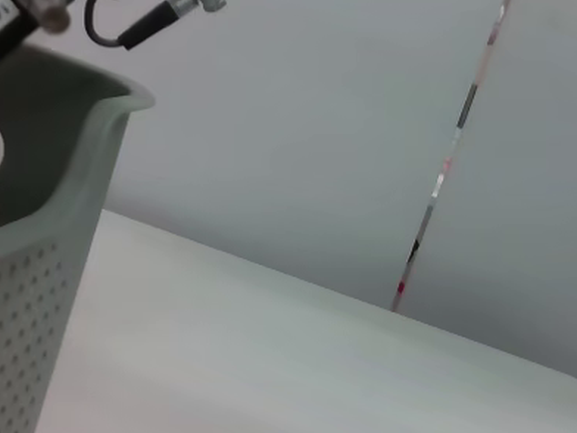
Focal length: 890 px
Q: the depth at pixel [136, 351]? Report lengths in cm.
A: From the viewpoint of this photo, pixel [136, 351] is 57.7 centimeters away.
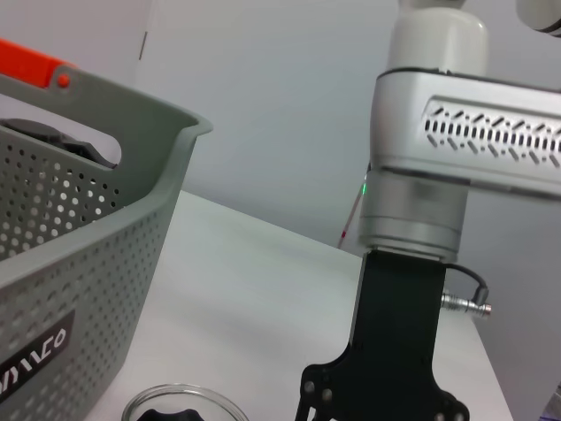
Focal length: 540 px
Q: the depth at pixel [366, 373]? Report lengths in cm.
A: From the viewpoint of this photo, pixel [366, 373] is 28.3 centimeters away.
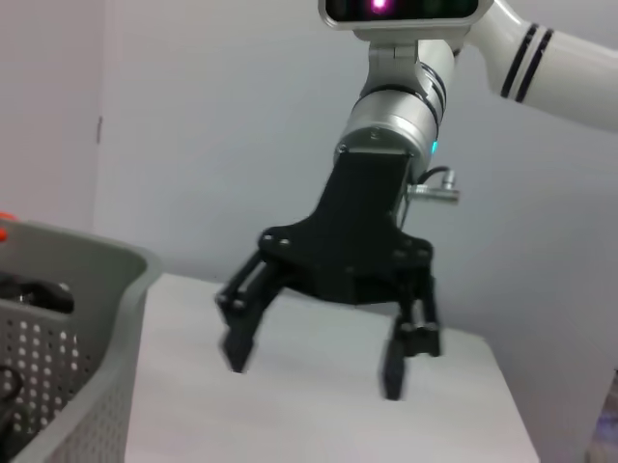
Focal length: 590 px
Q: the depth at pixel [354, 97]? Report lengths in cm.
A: From the viewpoint of this photo, pixel [354, 97] is 79.7 centimeters away.
